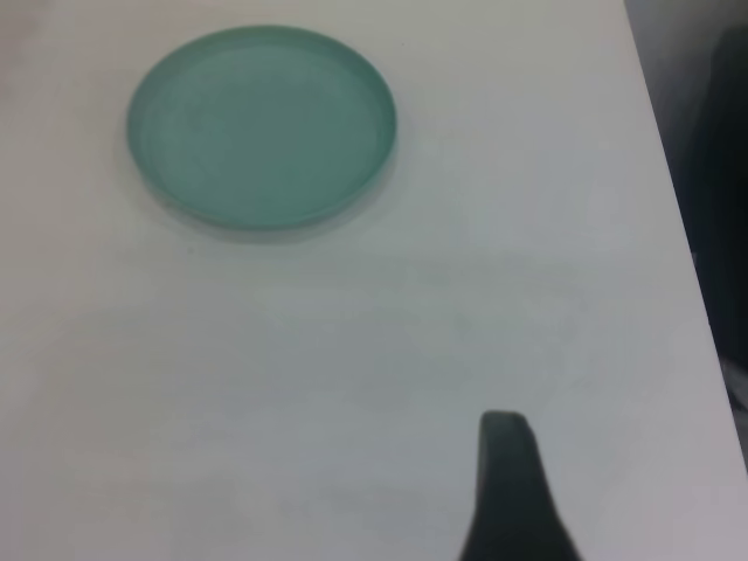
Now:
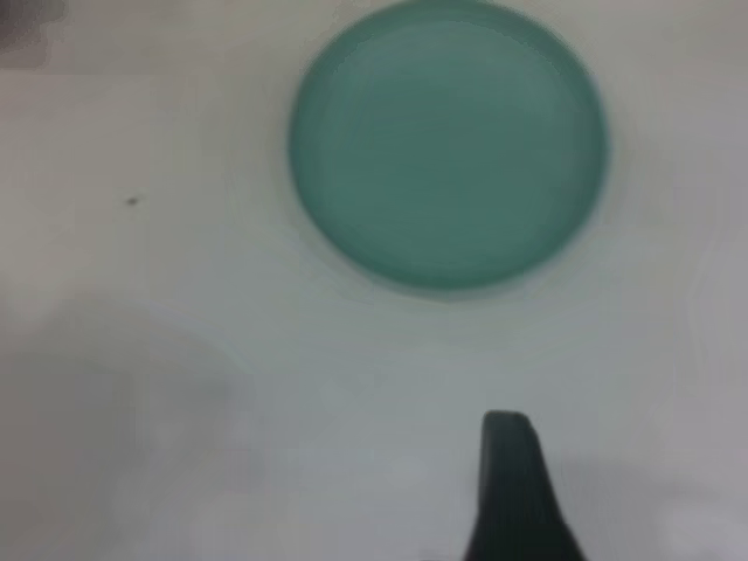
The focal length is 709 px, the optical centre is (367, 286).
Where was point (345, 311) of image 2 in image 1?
[186, 262]
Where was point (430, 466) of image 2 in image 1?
[278, 371]
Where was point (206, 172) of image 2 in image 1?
[43, 170]
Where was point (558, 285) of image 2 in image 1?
[366, 221]
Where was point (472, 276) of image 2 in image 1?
[295, 220]
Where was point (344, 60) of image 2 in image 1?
[164, 78]
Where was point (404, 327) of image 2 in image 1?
[241, 267]
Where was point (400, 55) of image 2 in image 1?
[212, 73]
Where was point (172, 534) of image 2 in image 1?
[28, 473]
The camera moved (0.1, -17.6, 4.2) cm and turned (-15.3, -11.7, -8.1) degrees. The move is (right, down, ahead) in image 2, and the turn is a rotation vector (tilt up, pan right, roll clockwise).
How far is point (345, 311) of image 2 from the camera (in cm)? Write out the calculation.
Match in image 1: (186, 262)
Lens distortion: small
With the camera's turn undone = (186, 262) rotated by (15.3, 11.7, 8.1) degrees = (349, 54)
Parallax in y = 54 - 311 = -257 px
Pixels from centre = 54 - 286 = -232 px
Depth = (focal length · move down - pixels from centre · move ahead) / parallax = (709 · (-17.6) - (-232) · 4.2) / (-257) = (-12478.4 - (-974.4)) / (-257) = -11504 / (-257) = 44.8 cm
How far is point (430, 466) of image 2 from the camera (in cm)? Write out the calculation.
Match in image 1: (278, 371)
Lens distortion: small
With the camera's turn undone = (278, 371) rotated by (15.3, 11.7, 8.1) degrees = (426, 177)
Parallax in y = 177 - 466 = -289 px
Pixels from centre = 177 - 286 = -109 px
Depth = (focal length · move down - pixels from centre · move ahead) / parallax = (709 · (-17.6) - (-109) · 4.2) / (-289) = (-12478.4 - (-457.8)) / (-289) = -12020.6 / (-289) = 41.6 cm
